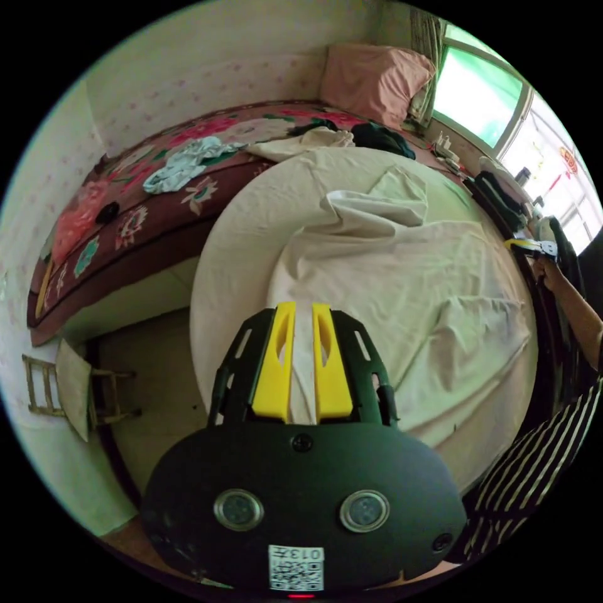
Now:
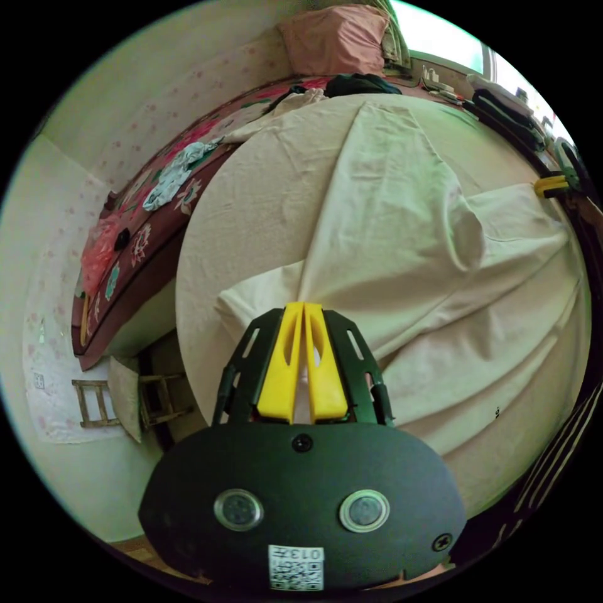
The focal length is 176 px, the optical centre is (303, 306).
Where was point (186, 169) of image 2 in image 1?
[199, 162]
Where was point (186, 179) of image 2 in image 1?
[199, 174]
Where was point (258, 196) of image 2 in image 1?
[295, 232]
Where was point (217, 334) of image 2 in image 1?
hidden
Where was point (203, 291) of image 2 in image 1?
[231, 312]
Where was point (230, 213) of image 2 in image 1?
[265, 240]
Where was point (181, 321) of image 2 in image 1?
[198, 337]
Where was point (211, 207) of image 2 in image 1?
[241, 224]
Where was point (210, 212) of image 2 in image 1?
[239, 228]
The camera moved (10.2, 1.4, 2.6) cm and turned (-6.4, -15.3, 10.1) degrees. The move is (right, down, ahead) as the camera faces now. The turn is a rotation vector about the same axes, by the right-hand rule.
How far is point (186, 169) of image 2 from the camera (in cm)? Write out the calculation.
In image 1: (199, 162)
Lens distortion: too large to triangulate
Depth ≈ 45.5 cm
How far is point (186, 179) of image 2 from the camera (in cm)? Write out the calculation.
In image 1: (199, 174)
Lens distortion: too large to triangulate
Depth ≈ 42.8 cm
